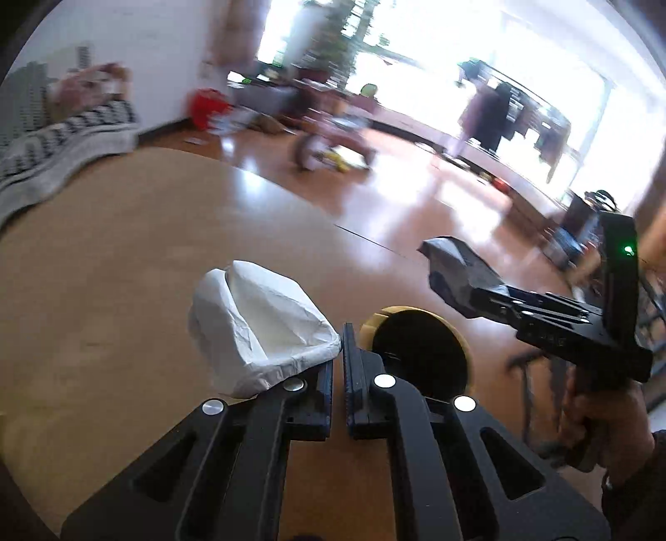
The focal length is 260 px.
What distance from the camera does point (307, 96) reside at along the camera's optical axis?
1.873 metres

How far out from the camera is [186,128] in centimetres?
163.6

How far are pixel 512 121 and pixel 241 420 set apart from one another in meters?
2.617

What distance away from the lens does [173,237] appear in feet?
0.796

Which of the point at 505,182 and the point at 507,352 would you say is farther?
the point at 505,182

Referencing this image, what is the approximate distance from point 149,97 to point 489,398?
2.513 metres

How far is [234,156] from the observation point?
1384mm

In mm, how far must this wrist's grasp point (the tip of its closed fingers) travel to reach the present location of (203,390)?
109

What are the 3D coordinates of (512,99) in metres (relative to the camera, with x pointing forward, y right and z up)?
(1.492, 1.606, 1.533)

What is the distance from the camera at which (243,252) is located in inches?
10.01

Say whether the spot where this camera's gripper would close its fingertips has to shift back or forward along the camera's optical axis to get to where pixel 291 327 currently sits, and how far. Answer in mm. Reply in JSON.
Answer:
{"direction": "back", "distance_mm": 35}

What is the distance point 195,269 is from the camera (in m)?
0.223

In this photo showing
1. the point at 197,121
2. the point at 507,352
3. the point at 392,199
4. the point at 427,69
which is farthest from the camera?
the point at 427,69

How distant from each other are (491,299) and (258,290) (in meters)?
0.177

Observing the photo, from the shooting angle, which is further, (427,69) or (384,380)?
(427,69)

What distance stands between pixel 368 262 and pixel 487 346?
0.577m

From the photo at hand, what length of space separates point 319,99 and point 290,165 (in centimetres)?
44.1

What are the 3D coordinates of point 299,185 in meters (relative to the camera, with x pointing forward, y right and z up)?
(1.277, -0.184, 0.439)

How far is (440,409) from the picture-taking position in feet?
0.219

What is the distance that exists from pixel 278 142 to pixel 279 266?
5.735ft

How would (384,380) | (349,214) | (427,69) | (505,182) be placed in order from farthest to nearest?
(505,182) > (427,69) > (349,214) > (384,380)

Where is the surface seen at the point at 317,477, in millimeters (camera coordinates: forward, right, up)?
(439, -39, -471)

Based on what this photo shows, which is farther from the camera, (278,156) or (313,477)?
(278,156)

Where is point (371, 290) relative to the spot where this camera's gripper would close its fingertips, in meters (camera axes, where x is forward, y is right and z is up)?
(0.758, 0.130, -0.037)

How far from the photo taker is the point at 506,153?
7.377ft

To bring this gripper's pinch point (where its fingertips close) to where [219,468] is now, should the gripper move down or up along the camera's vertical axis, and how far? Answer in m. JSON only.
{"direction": "down", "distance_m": 0.018}

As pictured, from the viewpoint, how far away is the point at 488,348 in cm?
81.3
